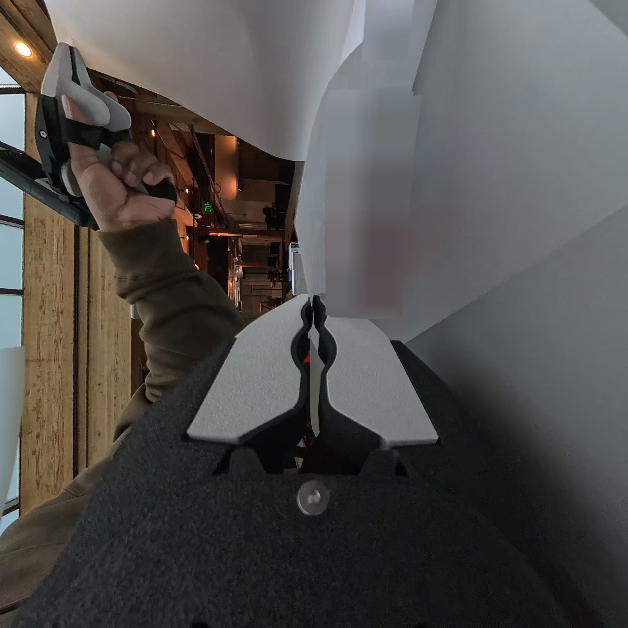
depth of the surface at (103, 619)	36 mm
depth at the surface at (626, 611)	56 mm
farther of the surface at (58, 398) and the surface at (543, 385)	The surface at (58, 398)
